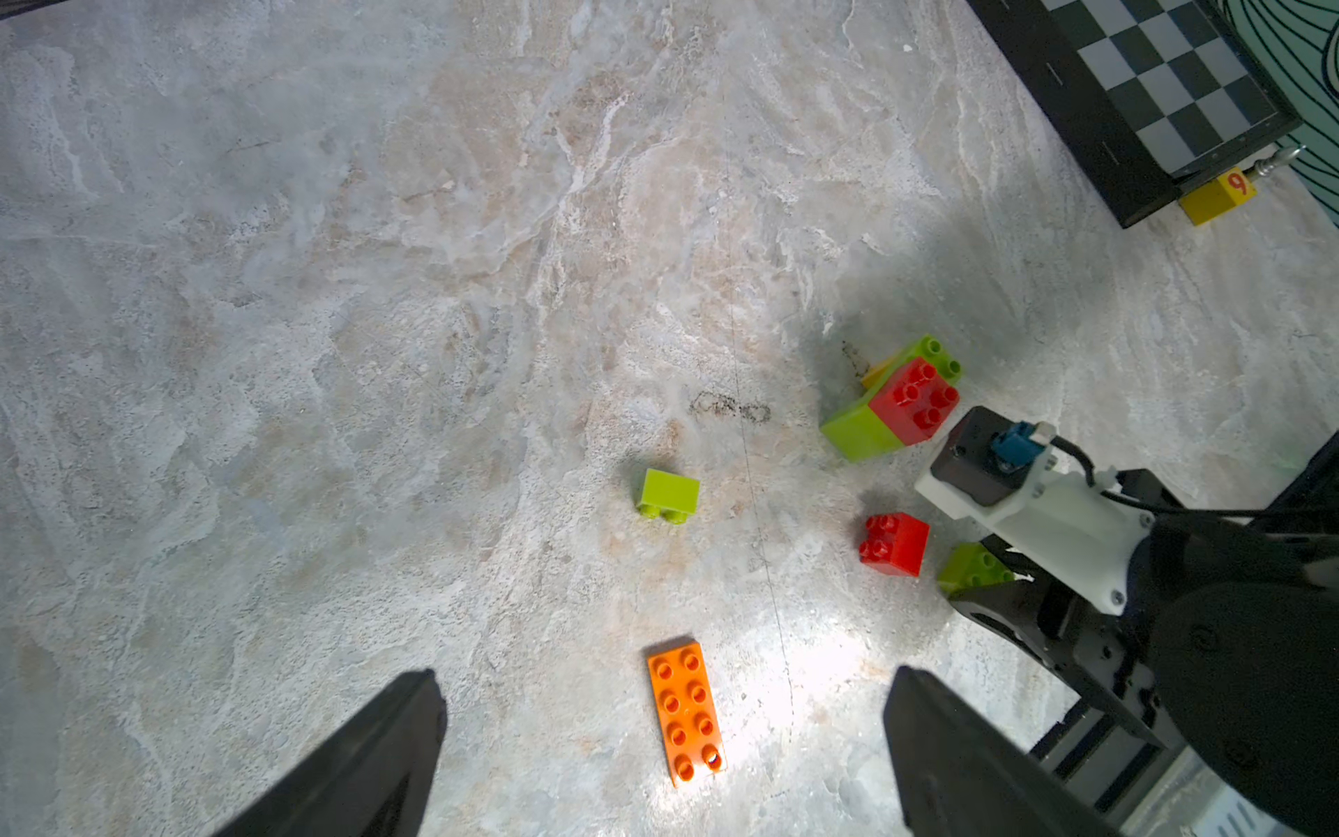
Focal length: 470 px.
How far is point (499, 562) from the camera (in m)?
0.273
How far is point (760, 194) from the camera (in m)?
0.356
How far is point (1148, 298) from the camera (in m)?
0.393
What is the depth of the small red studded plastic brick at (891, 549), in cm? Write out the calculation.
Actual size ≈ 3.6 cm
Endpoints: (886, 573), (901, 512)
Size in pixels = √((901 - 886)² + (573 - 512)²) = 63 px
Depth = focal length × actual size / size in pixels = 470 × 3.6 / 63 = 26.9 cm
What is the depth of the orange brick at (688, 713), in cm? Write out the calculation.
Actual size ≈ 3.2 cm
Endpoints: (659, 719), (714, 708)
Size in pixels = √((714 - 659)² + (719 - 708)²) = 56 px
Depth = focal length × actual size / size in pixels = 470 × 3.2 / 56 = 26.9 cm
